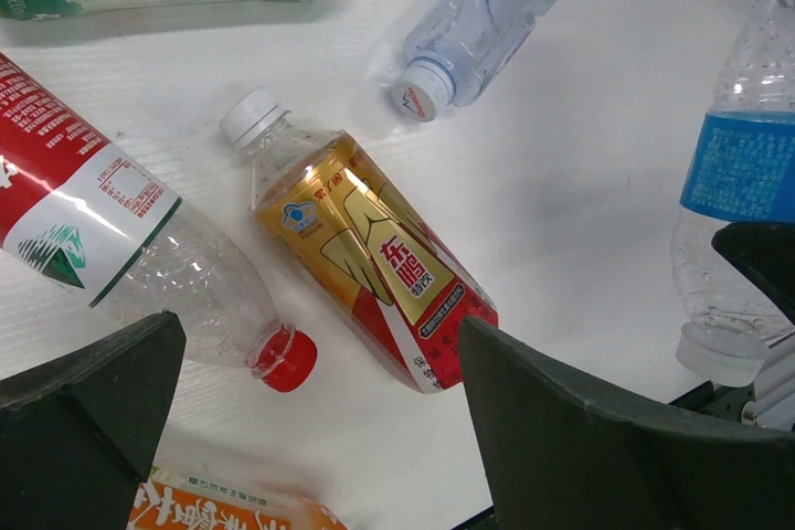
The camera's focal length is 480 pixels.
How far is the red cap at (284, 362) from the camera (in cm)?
23.2
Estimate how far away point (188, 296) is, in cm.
20.5
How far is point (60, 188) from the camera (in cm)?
17.6
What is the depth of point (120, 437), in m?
0.11
